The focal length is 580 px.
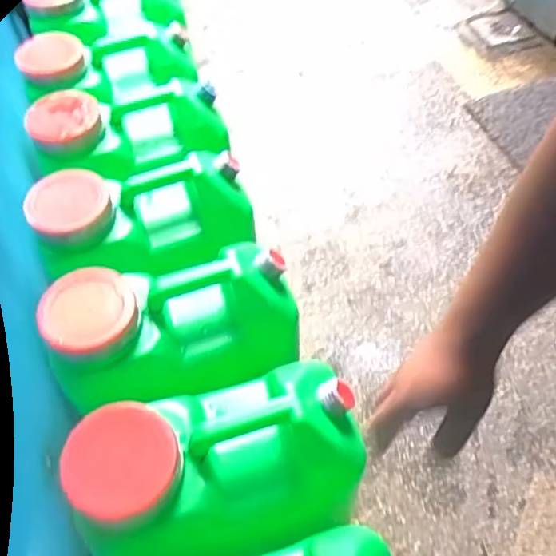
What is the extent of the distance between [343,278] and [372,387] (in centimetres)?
25.8

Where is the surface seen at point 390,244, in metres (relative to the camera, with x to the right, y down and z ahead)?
(0.248, -0.073, 1.290)

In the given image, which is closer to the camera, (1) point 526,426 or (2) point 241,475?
(2) point 241,475

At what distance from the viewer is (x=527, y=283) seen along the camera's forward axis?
41.7 centimetres

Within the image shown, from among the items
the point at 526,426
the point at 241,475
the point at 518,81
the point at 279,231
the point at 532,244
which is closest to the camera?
the point at 532,244

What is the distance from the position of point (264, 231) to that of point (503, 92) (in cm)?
76.6

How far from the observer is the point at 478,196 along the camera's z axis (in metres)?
1.364

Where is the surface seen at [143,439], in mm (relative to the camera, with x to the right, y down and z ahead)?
(-140, 168, 606)

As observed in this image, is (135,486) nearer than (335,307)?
Yes

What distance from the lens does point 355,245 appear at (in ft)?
4.243

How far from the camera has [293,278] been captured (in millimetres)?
1294

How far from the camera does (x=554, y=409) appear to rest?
1045 millimetres

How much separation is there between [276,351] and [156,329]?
0.158 metres

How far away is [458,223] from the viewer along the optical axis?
132.7 cm

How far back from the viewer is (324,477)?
631 millimetres

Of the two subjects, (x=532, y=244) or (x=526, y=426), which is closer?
(x=532, y=244)

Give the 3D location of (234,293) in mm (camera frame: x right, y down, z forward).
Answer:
(-55, 20, 742)

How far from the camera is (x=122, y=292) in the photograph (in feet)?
2.439

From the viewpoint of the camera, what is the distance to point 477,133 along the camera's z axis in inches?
57.91

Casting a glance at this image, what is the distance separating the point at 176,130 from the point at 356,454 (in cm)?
64.0

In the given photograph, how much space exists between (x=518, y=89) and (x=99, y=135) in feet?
3.751

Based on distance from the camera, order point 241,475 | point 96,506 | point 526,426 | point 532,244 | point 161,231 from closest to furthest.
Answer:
point 532,244, point 96,506, point 241,475, point 161,231, point 526,426

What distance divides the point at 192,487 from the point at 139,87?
0.880 metres
